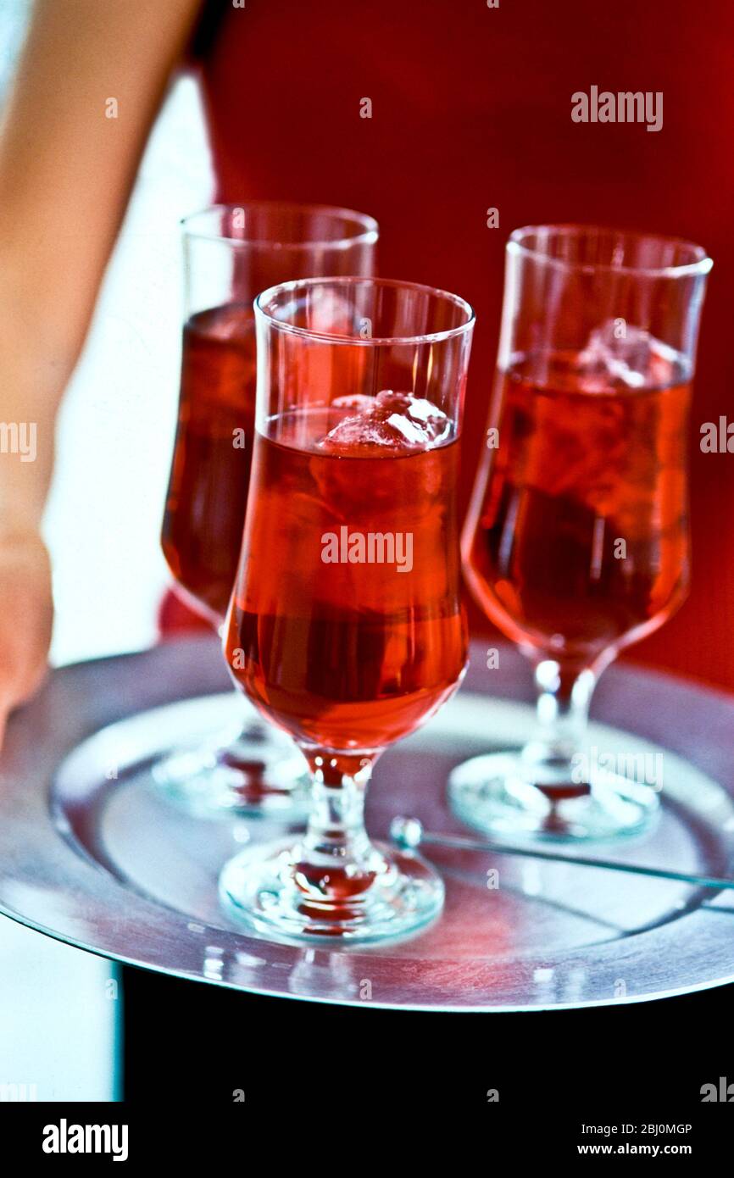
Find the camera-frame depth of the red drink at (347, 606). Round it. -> 0.73 m.
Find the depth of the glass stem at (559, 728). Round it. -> 0.91 m.
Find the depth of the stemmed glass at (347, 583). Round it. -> 0.73 m.
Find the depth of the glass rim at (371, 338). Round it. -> 0.72 m.
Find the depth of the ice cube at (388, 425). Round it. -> 0.73 m.
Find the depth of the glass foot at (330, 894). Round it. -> 0.78 m.
